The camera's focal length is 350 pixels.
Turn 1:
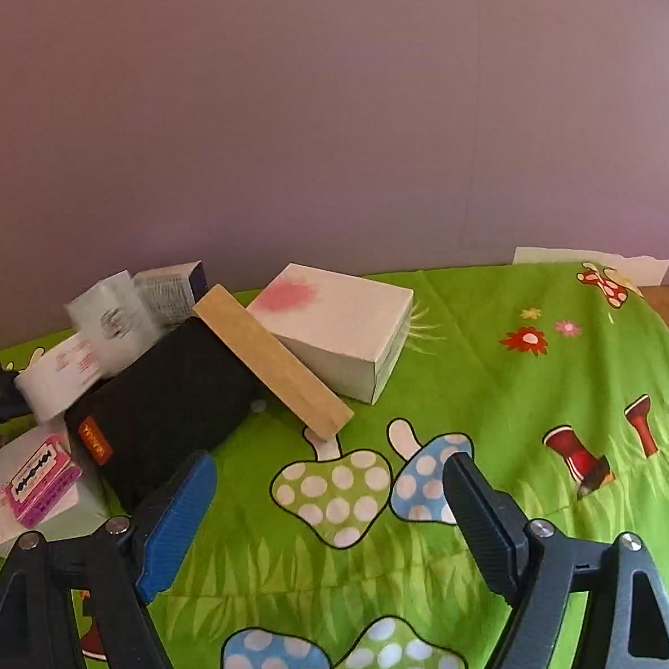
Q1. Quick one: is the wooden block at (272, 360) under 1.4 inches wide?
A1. Yes.

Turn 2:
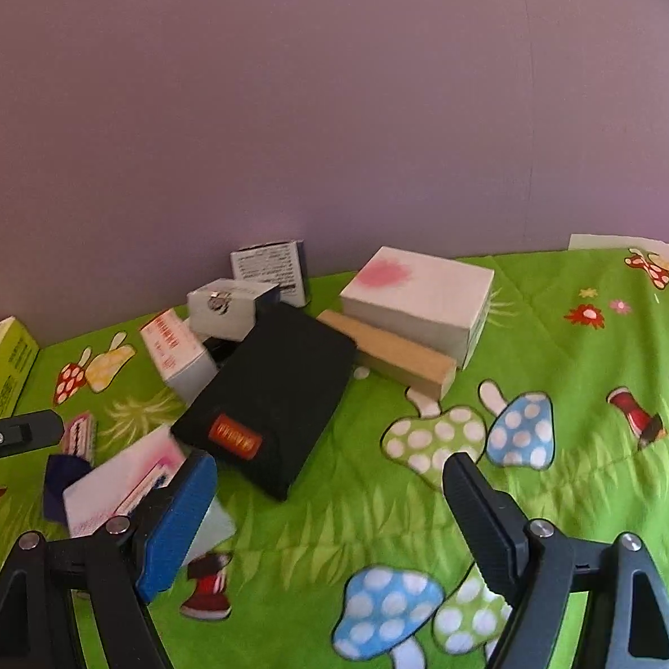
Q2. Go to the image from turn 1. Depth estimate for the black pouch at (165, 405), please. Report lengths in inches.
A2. Approx. 5.9 inches.

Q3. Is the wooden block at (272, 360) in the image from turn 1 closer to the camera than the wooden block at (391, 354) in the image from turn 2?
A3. Yes.

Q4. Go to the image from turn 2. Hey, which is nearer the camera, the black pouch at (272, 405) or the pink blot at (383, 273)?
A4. The black pouch.

